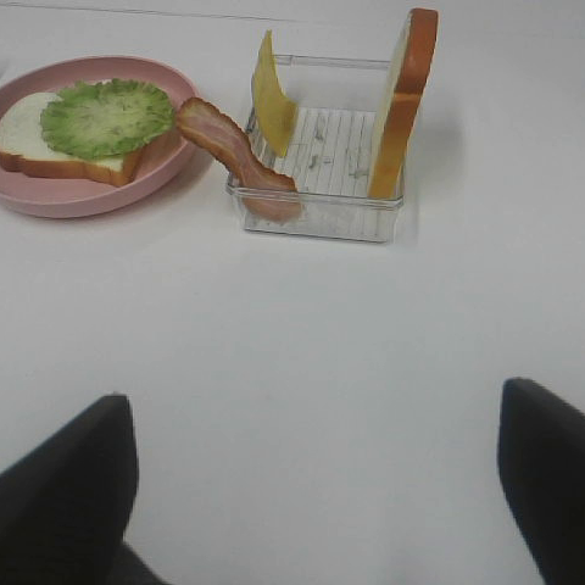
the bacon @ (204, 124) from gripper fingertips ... 36.3cm.
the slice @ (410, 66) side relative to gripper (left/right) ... Right.
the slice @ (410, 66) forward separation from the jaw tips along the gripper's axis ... 34.5cm.
